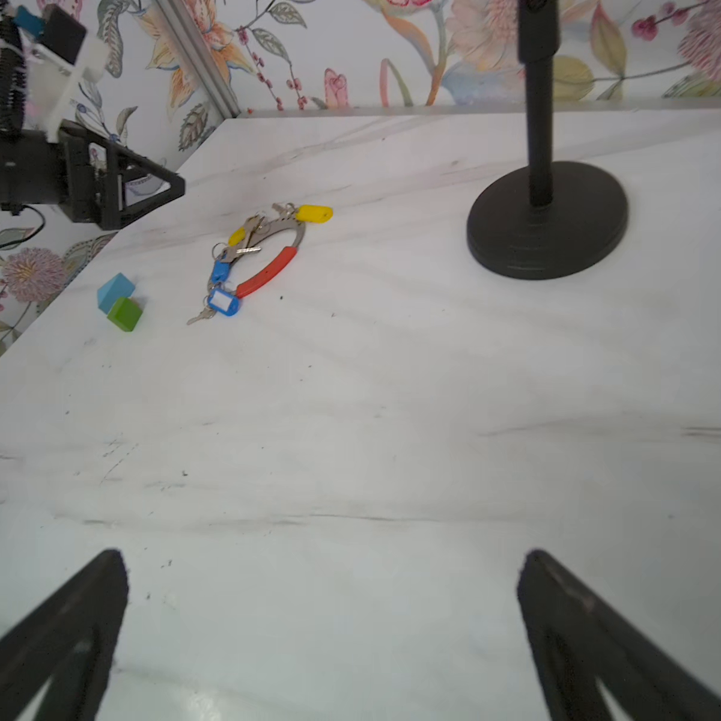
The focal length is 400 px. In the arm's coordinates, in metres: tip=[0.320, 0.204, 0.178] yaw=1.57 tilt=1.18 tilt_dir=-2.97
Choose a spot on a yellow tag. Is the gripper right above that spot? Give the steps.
Yellow tag: at (312, 214)
Spot straight below the gripper: (436, 634)
Error right in the image ~ -0.069 m
Error up in the image ~ 0.383 m
Image right, in the arm's axes = (cos(yaw), sin(yaw)) = (cos(1.57), sin(1.57)) = (0.001, 1.000)
Image up, in the arm's axes = (-sin(yaw), cos(yaw)) = (-1.000, 0.001)
Move = error right * image right + error up * image up = -0.069 * (0.001, 1.000) + 0.383 * (-1.000, 0.001) = (-0.383, -0.069) m
Goal = tip + move = (0.320, 0.204) + (-0.383, -0.069) = (-0.063, 0.135) m
Length of the move = sqrt((-0.383)**2 + (-0.069)**2) = 0.389 m
Lined up (within 0.02 m)? 0.389 >= 0.02, so no
